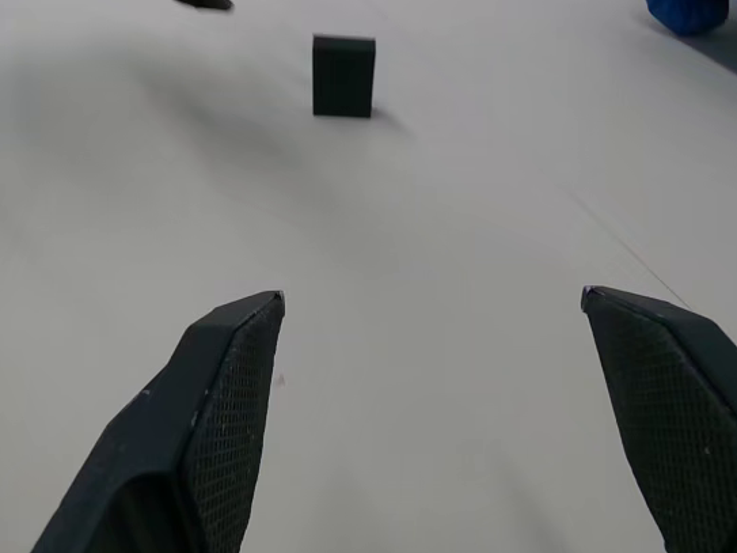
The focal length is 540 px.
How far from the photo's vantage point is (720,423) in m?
0.06

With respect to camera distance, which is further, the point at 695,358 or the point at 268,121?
the point at 268,121

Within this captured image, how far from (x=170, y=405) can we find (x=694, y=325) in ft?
0.23

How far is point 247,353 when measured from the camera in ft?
0.26

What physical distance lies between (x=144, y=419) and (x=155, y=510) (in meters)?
0.01

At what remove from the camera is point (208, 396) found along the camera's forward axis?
66mm

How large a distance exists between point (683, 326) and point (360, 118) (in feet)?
1.05

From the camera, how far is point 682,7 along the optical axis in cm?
47.6

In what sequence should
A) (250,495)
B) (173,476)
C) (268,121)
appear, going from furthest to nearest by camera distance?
(268,121), (250,495), (173,476)

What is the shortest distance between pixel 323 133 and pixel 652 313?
301mm

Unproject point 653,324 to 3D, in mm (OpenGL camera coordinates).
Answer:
(41, -7, -76)

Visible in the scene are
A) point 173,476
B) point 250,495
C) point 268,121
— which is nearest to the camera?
point 173,476

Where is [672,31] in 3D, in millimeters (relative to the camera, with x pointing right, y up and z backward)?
(297, 239, -501)

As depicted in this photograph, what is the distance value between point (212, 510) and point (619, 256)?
283mm

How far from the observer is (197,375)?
6.9 cm

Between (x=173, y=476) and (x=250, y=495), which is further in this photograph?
(x=250, y=495)

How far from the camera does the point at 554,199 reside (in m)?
0.33

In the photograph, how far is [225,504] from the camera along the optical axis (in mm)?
70

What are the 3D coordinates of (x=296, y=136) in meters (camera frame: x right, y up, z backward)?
(-0.047, 0.092, -0.347)

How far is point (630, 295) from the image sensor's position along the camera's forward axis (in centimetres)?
9.1

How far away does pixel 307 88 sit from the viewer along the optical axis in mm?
382
